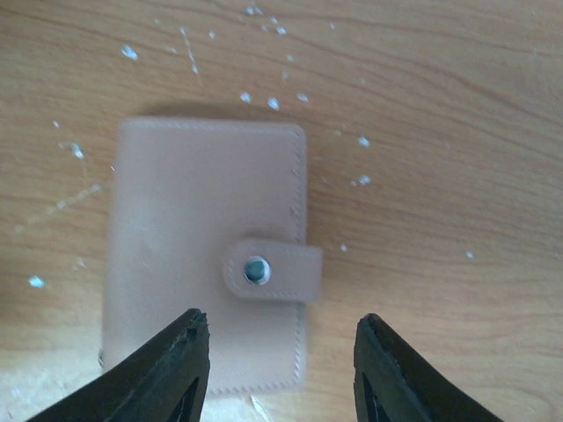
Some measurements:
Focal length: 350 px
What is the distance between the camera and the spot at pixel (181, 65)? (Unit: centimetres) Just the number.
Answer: 14.8
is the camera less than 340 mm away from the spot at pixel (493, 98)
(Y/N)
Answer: Y.
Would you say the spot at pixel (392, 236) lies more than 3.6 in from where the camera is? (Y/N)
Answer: Y.
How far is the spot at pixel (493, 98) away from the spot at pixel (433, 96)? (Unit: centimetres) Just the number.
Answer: 3.3
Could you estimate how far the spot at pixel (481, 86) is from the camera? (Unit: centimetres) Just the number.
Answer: 17.0
